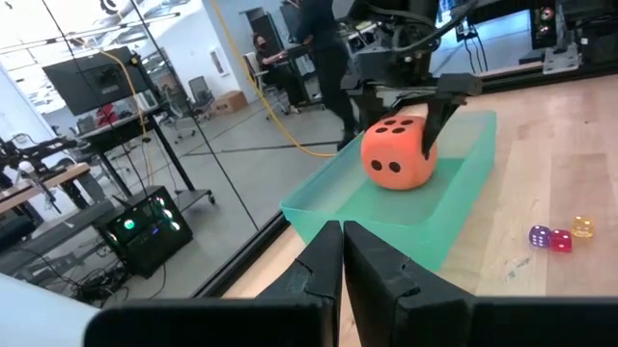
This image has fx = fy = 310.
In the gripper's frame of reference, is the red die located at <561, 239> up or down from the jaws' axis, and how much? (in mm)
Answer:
81 down
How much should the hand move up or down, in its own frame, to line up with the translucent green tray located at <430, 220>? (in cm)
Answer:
6.4 down
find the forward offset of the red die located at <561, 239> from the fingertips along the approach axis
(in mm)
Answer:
127
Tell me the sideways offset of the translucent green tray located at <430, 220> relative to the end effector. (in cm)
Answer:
8.5 to the right
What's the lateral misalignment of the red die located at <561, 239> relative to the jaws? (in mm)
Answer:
197 to the right
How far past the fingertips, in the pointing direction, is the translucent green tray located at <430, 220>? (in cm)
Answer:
12.9
